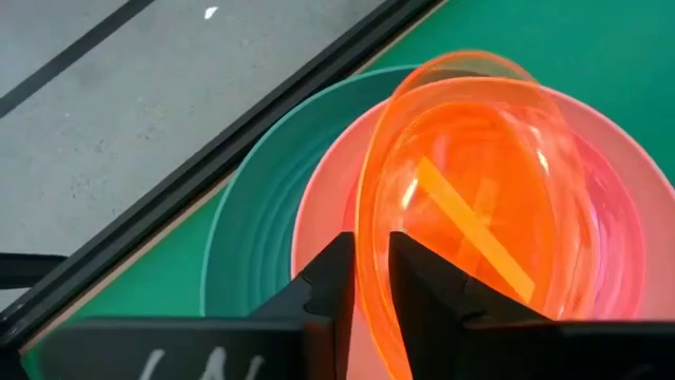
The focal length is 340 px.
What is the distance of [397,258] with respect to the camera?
0.091m

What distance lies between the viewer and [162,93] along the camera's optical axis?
115.9 cm

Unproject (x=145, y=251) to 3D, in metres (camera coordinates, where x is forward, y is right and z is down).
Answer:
(0.237, -0.136, 0.041)

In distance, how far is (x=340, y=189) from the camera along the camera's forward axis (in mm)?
178

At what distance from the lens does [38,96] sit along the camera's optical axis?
120.4 centimetres

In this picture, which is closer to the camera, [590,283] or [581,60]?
[590,283]

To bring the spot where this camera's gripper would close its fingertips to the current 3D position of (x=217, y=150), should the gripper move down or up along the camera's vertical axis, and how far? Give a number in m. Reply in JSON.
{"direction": "up", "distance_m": 0.049}

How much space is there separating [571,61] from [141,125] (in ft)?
4.049

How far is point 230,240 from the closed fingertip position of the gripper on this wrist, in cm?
10.9

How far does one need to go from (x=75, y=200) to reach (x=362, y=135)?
4.187ft

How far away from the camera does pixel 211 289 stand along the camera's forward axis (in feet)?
0.586

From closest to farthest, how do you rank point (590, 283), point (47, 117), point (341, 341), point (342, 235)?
point (341, 341) → point (342, 235) → point (590, 283) → point (47, 117)

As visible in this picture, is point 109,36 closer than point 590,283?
No

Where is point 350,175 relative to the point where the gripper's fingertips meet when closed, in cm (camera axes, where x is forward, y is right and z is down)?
(7.1, -0.5, -2.8)

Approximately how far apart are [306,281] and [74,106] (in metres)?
1.484

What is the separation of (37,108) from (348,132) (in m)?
1.503

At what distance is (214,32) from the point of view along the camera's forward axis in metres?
1.185

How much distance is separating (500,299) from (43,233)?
1.427m

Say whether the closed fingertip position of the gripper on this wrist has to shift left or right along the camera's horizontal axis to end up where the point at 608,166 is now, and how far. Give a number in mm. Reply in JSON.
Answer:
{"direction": "right", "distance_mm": 136}

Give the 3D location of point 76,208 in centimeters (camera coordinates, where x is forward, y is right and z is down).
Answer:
(109.9, -85.8, 4.8)

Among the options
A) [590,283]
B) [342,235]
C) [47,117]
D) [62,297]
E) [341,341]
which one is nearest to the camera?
[341,341]

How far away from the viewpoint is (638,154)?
17.7 centimetres

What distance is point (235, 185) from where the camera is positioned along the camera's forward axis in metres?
0.191

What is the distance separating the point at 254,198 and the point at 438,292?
0.152m

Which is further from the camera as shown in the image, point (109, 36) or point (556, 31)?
point (109, 36)

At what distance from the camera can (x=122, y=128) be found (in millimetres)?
1148

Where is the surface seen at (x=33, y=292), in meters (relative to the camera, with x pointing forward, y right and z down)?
(0.218, -0.198, 0.064)
